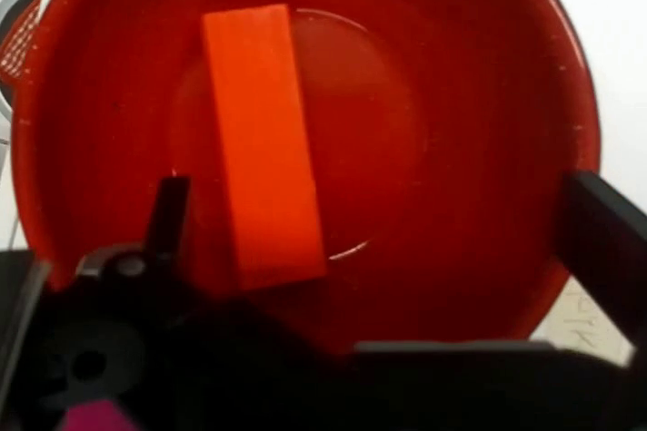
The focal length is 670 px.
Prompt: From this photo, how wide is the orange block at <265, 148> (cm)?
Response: My estimate is 2.8 cm.

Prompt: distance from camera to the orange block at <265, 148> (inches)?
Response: Close to 8.5 in.

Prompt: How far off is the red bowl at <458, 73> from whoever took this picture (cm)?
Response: It's about 20.5 cm away.

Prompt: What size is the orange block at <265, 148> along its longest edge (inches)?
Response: Best guess, 3.5 in.

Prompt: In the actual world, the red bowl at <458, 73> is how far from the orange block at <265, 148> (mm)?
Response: That's roughly 64 mm.

